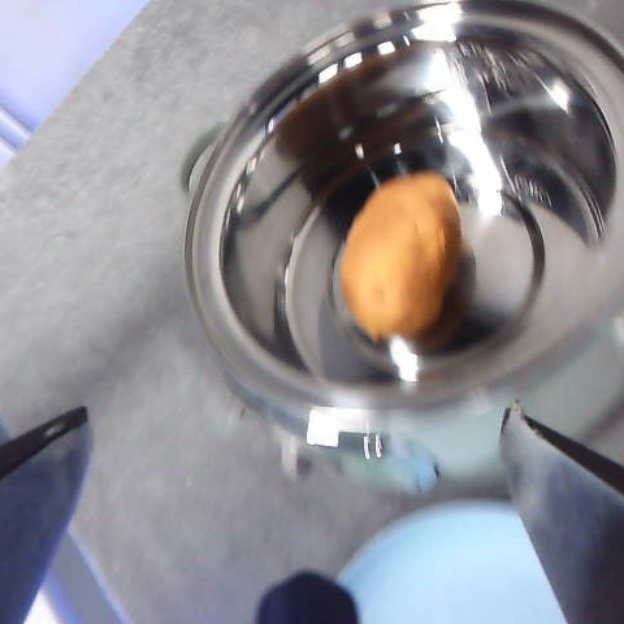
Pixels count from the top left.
<question>From the gripper's fingertips, what is the position of the open steamer, in cm? Axes: x right, y up, z backward.</question>
<answer>(-1.6, -0.6, -14.1)</answer>
<question>I'm trying to figure out where the potato is compared to the tips of the gripper fingers. Can you give me x, y, z in cm? The axes follow the camera: x right, y up, z backward.</question>
<answer>(5.2, 5.4, -17.0)</answer>
